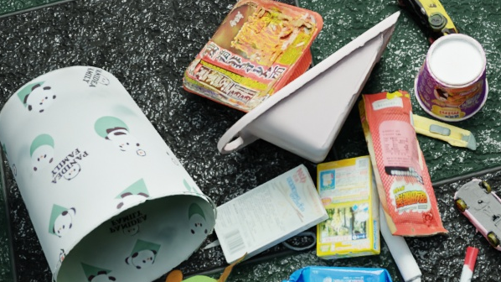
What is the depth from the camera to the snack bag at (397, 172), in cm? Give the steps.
Edge pixels: (380, 92), (420, 236)
Real span across the view ≈ 21.0 cm
Span in pixels = sqrt((420 - 380)^2 + (236 - 92)^2) = 149 px
Focal length ≈ 770 px
Depth = focal length * real span / span in pixels = 770 * 21.0 / 149 = 108.5 cm
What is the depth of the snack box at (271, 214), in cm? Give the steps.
Edge pixels: (217, 240), (317, 191)
Real span across the view ≈ 15.7 cm
Span in pixels = sqrt((317 - 217)^2 + (240 - 191)^2) = 111 px
Depth = focal length * real span / span in pixels = 770 * 15.7 / 111 = 108.9 cm
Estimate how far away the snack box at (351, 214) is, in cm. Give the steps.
Edge pixels: (345, 159), (348, 257)
Real span across the view ≈ 13.9 cm
Span in pixels = sqrt((348 - 345)^2 + (257 - 159)^2) = 98 px
Depth = focal length * real span / span in pixels = 770 * 13.9 / 98 = 109.2 cm
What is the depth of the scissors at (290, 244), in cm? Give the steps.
Edge pixels: (201, 249), (316, 238)
Real span across the view ≈ 16.8 cm
Span in pixels = sqrt((316 - 201)^2 + (249 - 238)^2) = 116 px
Depth = focal length * real span / span in pixels = 770 * 16.8 / 116 = 111.5 cm
